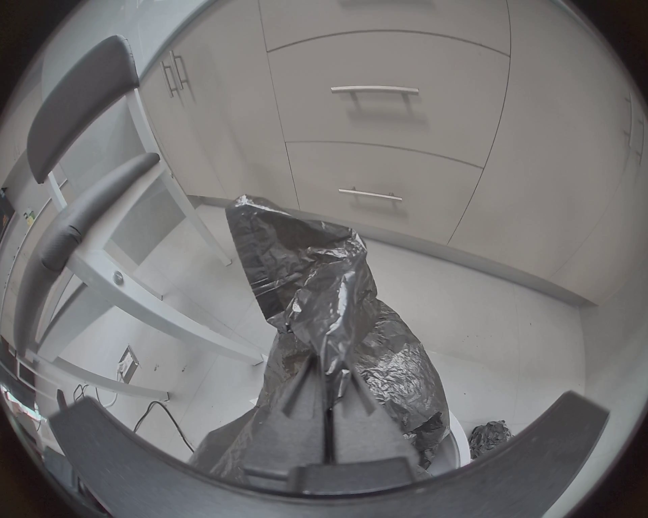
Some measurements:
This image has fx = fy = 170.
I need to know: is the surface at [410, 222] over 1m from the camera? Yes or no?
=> no
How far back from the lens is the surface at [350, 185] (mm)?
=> I'd estimate 415mm.
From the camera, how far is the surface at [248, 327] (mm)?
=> 445mm.
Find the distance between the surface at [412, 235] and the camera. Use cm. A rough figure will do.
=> 44cm, roughly.
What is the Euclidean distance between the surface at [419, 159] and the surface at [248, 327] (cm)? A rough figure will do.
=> It's about 58cm.
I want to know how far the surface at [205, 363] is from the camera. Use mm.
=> Roughly 379mm.
